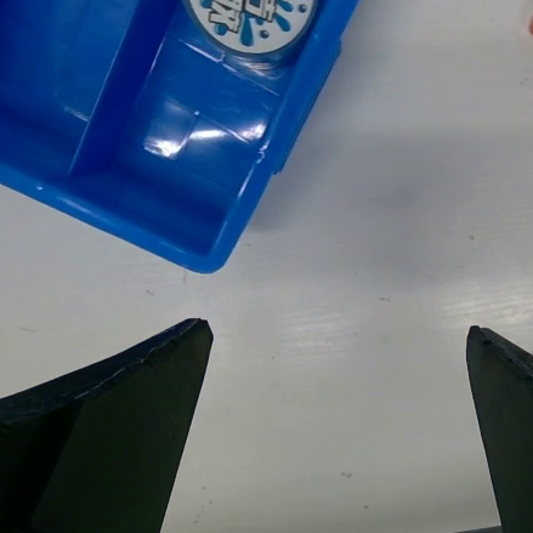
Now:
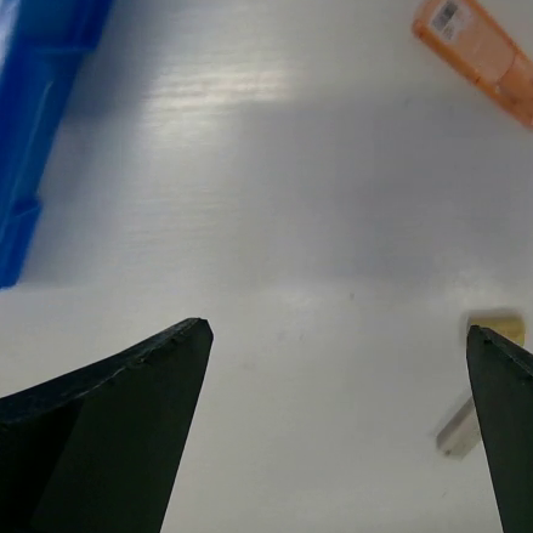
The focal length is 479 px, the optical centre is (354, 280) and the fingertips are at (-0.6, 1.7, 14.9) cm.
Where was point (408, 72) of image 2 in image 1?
[525, 61]
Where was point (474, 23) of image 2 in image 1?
out of view
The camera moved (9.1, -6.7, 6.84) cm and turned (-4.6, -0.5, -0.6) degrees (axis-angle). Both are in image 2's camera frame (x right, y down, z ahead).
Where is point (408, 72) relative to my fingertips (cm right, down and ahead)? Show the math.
Match in image 1: (525, 61)
Lens distortion: small
With the camera's turn undone = (525, 61) rotated by (4.6, 0.5, 0.6) degrees = (540, 14)
Parallax in x = 540 - 408 = 132 px
Pixels from centre = 540 - 354 = 186 px
Depth = (focal length * move right - pixels from centre * move ahead) / parallax = (479 * 9.1 - 186 * 6.84) / 132 = (4358.9 - 1272.24) / 132 = 3086.66 / 132 = 23.4 cm
Right of the camera = (x - centre x) * depth / focal length = (408 - 354) * 23.4 / 479 = 2.6 cm
Down from the camera = (y - centre y) * depth / focal length = (72 - 280) * 23.4 / 479 = -10.2 cm
Offset = (right, down, depth) - fingertips = (2.6, -10.2, 23.4) - (-0.6, 1.7, 14.9) = (3.2, -11.9, 8.5) cm
Is that point where the fingertips would close? no
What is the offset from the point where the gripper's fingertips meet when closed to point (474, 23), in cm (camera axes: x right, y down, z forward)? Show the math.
Match in image 1: out of view, so can't triangulate
Depth by eye ~ 21.3 cm
Right of the camera = (x - centre x) * depth / focal length = (474 - 354) * 21.3 / 479 = 5.3 cm
Down from the camera = (y - centre y) * depth / focal length = (23 - 280) * 21.3 / 479 = -11.4 cm
Offset = (right, down, depth) - fingertips = (5.3, -11.4, 21.3) - (-0.6, 1.7, 14.9) = (5.9, -13.1, 6.4) cm
Is that point where the fingertips would close? no
